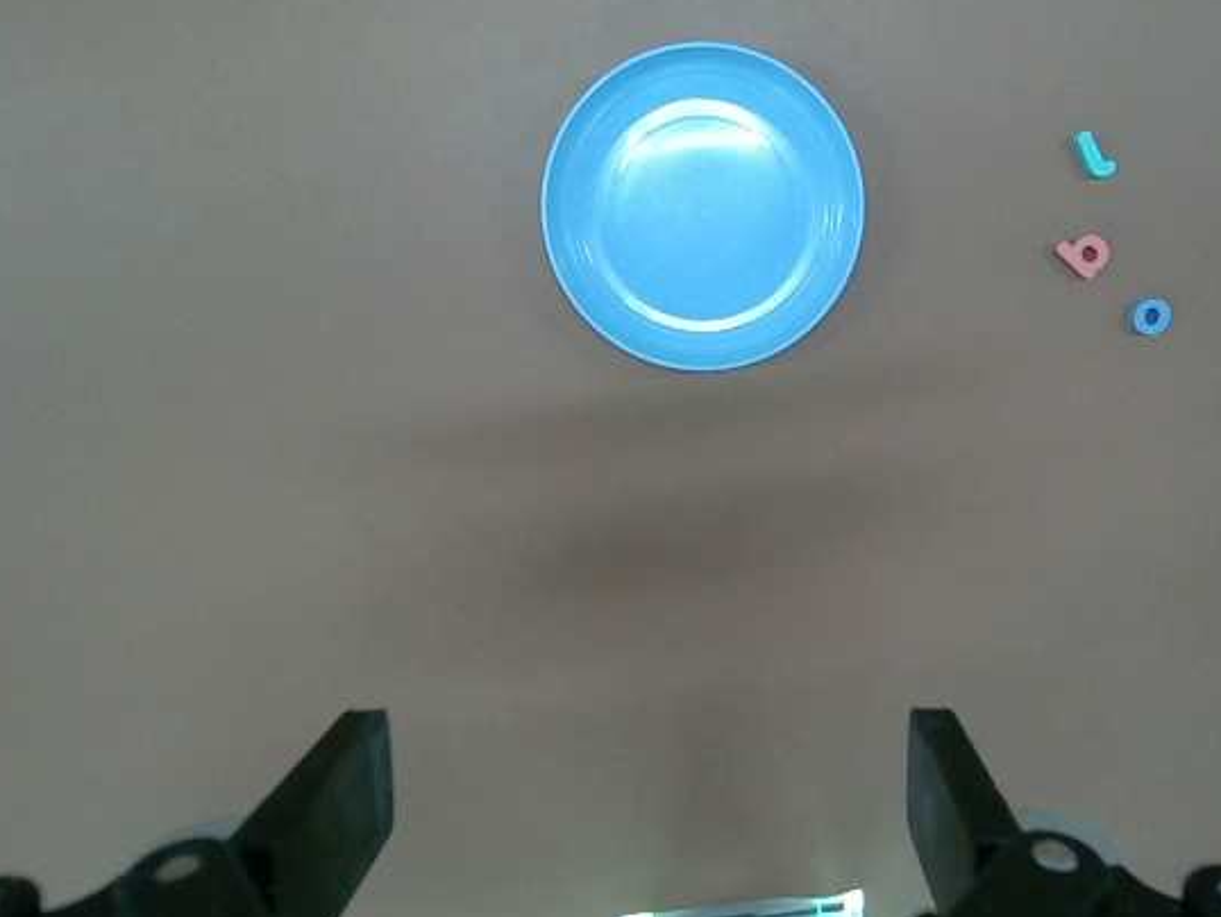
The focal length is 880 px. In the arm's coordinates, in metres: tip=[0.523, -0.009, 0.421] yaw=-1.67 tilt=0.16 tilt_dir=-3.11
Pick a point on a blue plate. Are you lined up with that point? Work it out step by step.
Blue plate: pixel (702, 205)
Going straight down, the gripper lands at: (677, 332)
Error right in the image ≈ 0.018 m
Error up in the image ≈ 0.080 m
Image right, in the arm's axes = (cos(yaw), sin(yaw)) = (cos(-1.67), sin(-1.67)) = (-0.099, -0.995)
Image up, in the arm's axes = (-sin(yaw), cos(yaw)) = (0.995, -0.099)
Move = error right × image right + error up × image up = 0.018 × (-0.099, -0.995) + 0.080 × (0.995, -0.099) = (0.078, -0.026) m
New position = tip + move = (0.523, -0.009) + (0.078, -0.026) = (0.601, -0.035) m
Length of the move = √(0.078² + (-0.026)²) = 0.082 m
Lined up (within 0.02 m)? 0.082 ≥ 0.02, so no
